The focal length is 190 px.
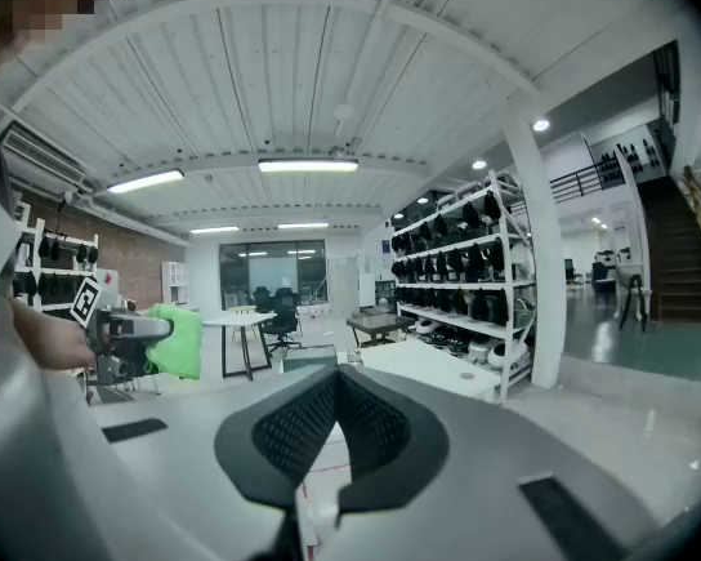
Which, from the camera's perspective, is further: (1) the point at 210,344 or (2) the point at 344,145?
(1) the point at 210,344

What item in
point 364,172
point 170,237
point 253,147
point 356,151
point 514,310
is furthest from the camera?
point 170,237

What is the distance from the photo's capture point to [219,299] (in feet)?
15.138

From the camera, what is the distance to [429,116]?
69.00 inches

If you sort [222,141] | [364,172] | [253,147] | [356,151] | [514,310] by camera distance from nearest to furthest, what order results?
[514,310] → [222,141] → [253,147] → [356,151] → [364,172]

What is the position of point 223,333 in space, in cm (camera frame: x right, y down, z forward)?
(-158.0, 68.3, 212.9)

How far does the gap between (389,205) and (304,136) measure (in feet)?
9.006

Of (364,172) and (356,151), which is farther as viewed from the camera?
(364,172)

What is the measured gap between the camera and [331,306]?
17.723ft

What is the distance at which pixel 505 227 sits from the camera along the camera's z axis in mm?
1369

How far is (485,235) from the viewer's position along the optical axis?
180.0 centimetres

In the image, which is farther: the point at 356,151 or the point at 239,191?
the point at 239,191

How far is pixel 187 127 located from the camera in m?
1.363

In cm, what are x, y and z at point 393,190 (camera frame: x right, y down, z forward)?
(91.9, -187.4, 378.7)

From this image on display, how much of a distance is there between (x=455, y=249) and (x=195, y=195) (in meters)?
4.398

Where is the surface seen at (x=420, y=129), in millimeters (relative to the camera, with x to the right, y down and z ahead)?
(910, -1876, 1990)

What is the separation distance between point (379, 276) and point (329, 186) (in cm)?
304.3

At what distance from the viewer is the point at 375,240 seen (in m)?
5.624

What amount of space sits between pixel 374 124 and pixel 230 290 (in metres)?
4.900

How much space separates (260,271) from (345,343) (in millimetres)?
2968

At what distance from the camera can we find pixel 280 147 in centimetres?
214.4

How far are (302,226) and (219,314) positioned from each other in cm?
329.2

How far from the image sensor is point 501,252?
1.417 m
